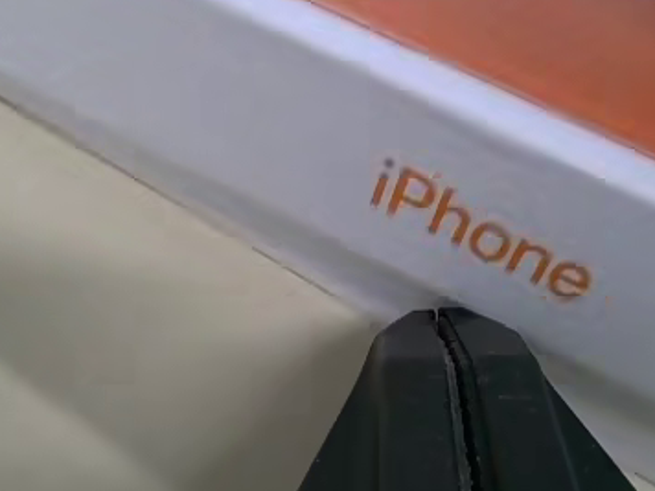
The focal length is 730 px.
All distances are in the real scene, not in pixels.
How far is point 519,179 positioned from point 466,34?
0.93 inches

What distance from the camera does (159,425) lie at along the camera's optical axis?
9.3cm

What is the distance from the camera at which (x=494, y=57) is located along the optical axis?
0.089 metres

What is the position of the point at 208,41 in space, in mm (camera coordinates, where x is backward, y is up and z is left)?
(-92, 25, 15)

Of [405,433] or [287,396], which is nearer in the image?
[405,433]

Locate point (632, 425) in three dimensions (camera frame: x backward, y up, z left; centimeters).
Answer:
(-9.0, -2.3, -3.9)

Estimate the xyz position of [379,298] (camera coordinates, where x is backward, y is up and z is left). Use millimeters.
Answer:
(-102, -8, -7)

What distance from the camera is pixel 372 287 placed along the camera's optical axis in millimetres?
101

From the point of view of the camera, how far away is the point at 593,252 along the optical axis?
0.080m

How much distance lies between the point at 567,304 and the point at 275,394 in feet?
0.134

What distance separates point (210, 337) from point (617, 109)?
0.062 meters

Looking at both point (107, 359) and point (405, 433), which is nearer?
point (405, 433)

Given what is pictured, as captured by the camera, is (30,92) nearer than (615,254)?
No

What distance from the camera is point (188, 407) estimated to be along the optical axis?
96 millimetres

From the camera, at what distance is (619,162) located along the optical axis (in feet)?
0.254

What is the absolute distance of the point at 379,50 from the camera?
85 millimetres

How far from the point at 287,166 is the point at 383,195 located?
0.046 ft

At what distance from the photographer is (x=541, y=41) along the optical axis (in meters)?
0.095

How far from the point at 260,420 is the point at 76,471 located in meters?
0.023

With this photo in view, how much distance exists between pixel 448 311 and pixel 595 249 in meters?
0.020

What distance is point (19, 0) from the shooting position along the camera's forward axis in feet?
0.346
